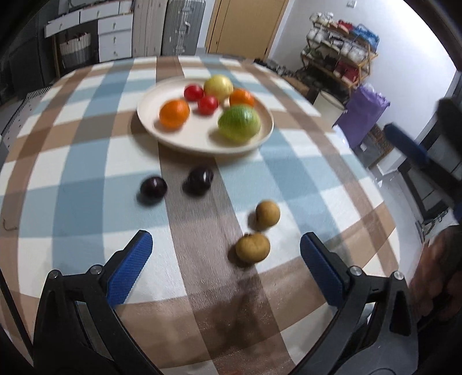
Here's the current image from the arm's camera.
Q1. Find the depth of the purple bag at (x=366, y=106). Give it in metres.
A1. Approximately 0.889 m.

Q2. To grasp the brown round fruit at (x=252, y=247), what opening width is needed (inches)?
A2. Approximately 1.1 in.

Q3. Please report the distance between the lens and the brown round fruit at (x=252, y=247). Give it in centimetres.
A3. Approximately 13.2 cm.

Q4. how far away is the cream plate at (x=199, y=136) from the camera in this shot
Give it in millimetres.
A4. Approximately 224 mm.

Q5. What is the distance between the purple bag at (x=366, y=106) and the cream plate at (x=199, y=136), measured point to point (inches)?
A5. Approximately 52.0 in.

